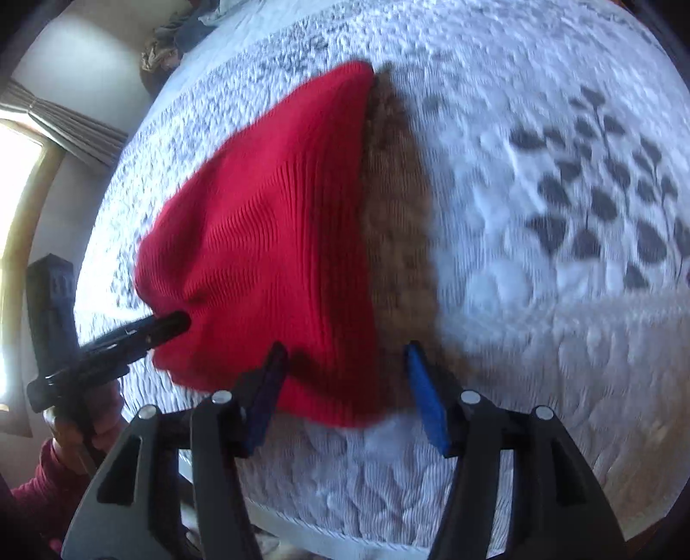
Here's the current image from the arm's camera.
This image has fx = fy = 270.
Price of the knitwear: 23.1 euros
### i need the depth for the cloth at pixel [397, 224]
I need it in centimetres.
15.0 centimeters

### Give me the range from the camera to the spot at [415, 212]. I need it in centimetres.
14.6 centimeters

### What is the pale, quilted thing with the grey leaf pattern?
A quilted bedspread

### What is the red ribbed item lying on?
The red ribbed item is lying on a pale quilted cover with a leaf pattern.

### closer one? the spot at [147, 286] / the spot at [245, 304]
The spot at [245, 304]

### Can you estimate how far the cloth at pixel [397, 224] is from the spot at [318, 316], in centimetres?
7.2 centimeters

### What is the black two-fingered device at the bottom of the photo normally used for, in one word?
Gripping

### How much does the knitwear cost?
23.1 euros

